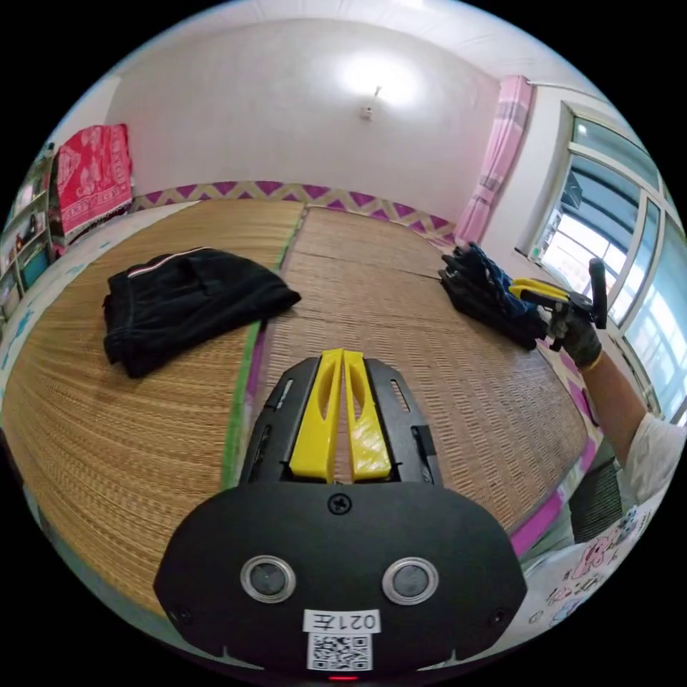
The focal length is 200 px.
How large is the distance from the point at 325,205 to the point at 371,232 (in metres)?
0.80

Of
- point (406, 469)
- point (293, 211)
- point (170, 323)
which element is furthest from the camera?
point (293, 211)

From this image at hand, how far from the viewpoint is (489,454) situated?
289mm

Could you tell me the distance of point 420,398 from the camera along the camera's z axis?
348 mm

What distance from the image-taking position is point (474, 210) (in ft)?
4.62

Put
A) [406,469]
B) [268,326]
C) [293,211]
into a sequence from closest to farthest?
[406,469], [268,326], [293,211]

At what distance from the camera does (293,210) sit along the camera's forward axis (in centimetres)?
119.6

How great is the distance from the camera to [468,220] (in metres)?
1.51

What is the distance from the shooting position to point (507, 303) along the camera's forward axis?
55.3 cm

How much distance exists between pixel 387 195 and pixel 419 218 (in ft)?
1.39

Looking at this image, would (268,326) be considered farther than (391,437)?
Yes

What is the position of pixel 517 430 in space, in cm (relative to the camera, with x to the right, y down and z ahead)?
(38.6, 18.0, 33.6)

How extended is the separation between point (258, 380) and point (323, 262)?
505 mm

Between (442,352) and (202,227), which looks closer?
(442,352)

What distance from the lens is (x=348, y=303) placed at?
1.659 ft

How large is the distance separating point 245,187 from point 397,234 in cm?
142.5

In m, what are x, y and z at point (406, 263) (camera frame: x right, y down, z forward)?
(0.272, -0.399, 0.856)

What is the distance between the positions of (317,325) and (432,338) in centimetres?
28.9

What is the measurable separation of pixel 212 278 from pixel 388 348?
0.41m

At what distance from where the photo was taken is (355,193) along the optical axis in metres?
1.54

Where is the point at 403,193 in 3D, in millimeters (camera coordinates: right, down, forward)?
(542, -1510, 1555)

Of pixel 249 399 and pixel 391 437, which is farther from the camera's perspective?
pixel 249 399

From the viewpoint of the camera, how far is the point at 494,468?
0.886ft
